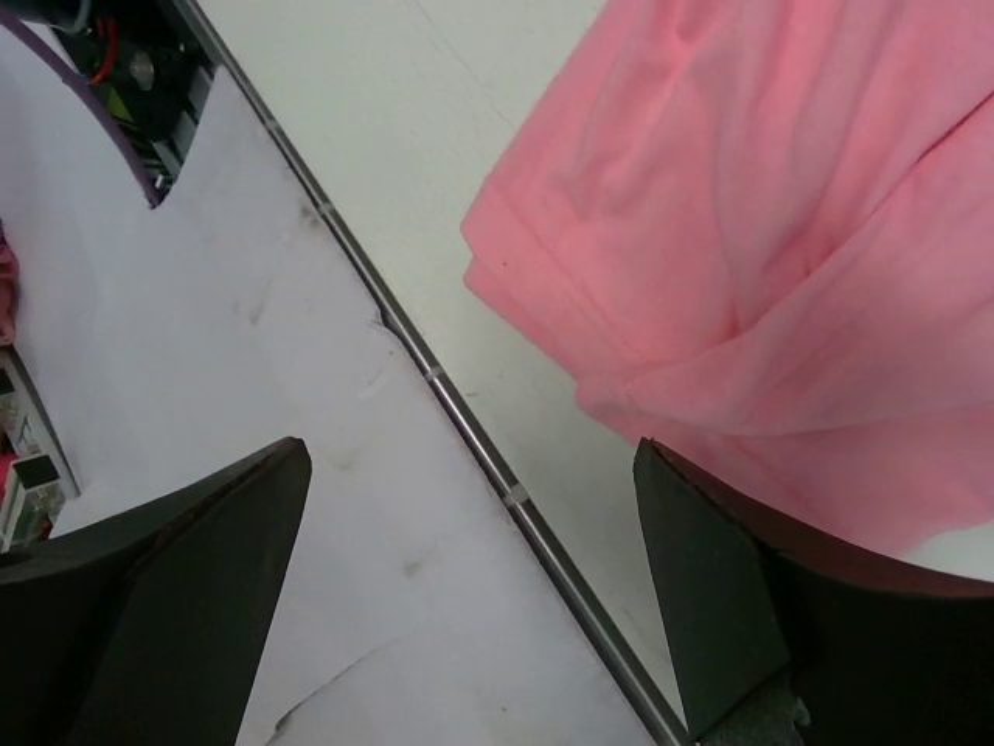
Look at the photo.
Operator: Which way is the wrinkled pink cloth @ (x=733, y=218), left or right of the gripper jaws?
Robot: right
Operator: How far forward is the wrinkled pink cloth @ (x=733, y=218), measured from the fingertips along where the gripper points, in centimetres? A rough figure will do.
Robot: 7 centimetres
